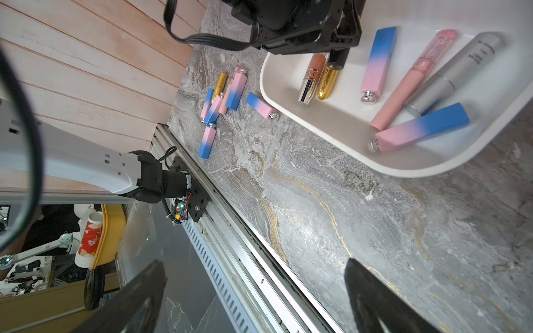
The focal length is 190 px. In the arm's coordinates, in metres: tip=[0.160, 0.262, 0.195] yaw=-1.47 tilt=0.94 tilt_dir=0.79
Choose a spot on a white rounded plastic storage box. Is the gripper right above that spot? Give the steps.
White rounded plastic storage box: at (422, 19)
Where the gripper would land: (355, 234)
Gap right in the image ≈ 0.093 m
Gap up in the image ≈ 0.226 m
Image right, in the arm's axes = (cos(yaw), sin(yaw)) = (cos(-1.47), sin(-1.47)) = (0.101, -0.995)
Image up, in the arm's axes = (-sin(yaw), cos(yaw)) = (0.995, 0.101)
Move = gap right × image right + gap up × image up = 0.093 × (0.101, -0.995) + 0.226 × (0.995, 0.101) = (0.234, -0.070) m
New position = tip + move = (0.160, 0.262) + (0.234, -0.070) = (0.394, 0.192) m
Length of the move = √(0.234² + (-0.070)²) = 0.244 m
Lined up (within 0.02 m)? 0.244 ≥ 0.02, so no
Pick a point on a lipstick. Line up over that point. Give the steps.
Lipstick: at (439, 45)
Where the gripper would land: (355, 234)
Gap right in the image ≈ 0.100 m
Gap up in the image ≈ 0.180 m
Image right, in the arm's axes = (cos(yaw), sin(yaw)) = (cos(-1.47), sin(-1.47)) = (0.101, -0.995)
Image up, in the arm's axes = (-sin(yaw), cos(yaw)) = (0.995, 0.101)
Move = gap right × image right + gap up × image up = 0.100 × (0.101, -0.995) + 0.180 × (0.995, 0.101) = (0.189, -0.081) m
New position = tip + move = (0.160, 0.262) + (0.189, -0.081) = (0.349, 0.181) m
Length of the move = √(0.189² + (-0.081)²) = 0.206 m
Lined up before moving (within 0.02 m)? 0.206 ≥ 0.02, so no
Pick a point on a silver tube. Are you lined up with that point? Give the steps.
Silver tube: at (461, 71)
Where the gripper would land: (355, 234)
Gap right in the image ≈ 0.109 m
Gap up in the image ≈ 0.146 m
Image right, in the arm's axes = (cos(yaw), sin(yaw)) = (cos(-1.47), sin(-1.47)) = (0.101, -0.995)
Image up, in the arm's axes = (-sin(yaw), cos(yaw)) = (0.995, 0.101)
Move = gap right × image right + gap up × image up = 0.109 × (0.101, -0.995) + 0.146 × (0.995, 0.101) = (0.156, -0.094) m
New position = tip + move = (0.160, 0.262) + (0.156, -0.094) = (0.316, 0.168) m
Length of the move = √(0.156² + (-0.094)²) = 0.182 m
Lined up (within 0.02 m)? 0.182 ≥ 0.02, so no
